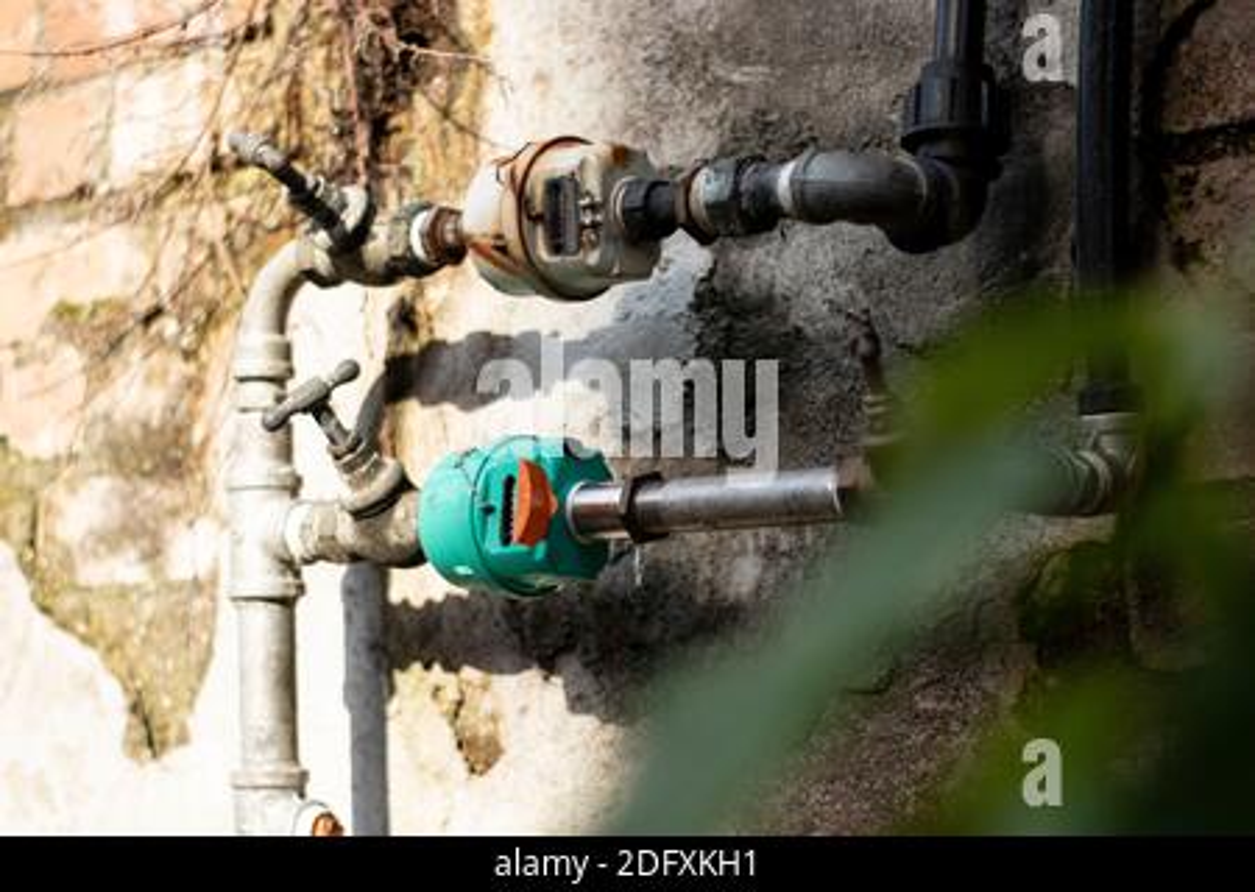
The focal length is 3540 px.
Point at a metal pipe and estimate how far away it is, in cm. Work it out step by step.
Pixel: (266, 556)
Edges: (266, 266), (266, 829)
Apparent size = 829 - 266 = 563 px
Actual size ≈ 31.7 cm
Depth = focal length × actual size / apparent size = 3540 × 31.7 / 563 = 199.3 cm
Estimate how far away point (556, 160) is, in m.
1.819
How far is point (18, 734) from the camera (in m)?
2.195
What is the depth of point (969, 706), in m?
1.752
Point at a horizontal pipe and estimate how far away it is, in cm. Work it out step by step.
Pixel: (704, 503)
Edges: (567, 514), (840, 494)
Apparent size = √((840 - 567)² + (514 - 494)²) = 274 px
Actual size ≈ 13.7 cm
Depth = focal length × actual size / apparent size = 3540 × 13.7 / 274 = 177.0 cm
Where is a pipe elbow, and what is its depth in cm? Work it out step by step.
Pixel: (355, 533)
Edges: (285, 533), (416, 533)
Apparent size = 416 - 285 = 131 px
Actual size ≈ 7.2 cm
Depth = focal length × actual size / apparent size = 3540 × 7.2 / 131 = 194.6 cm
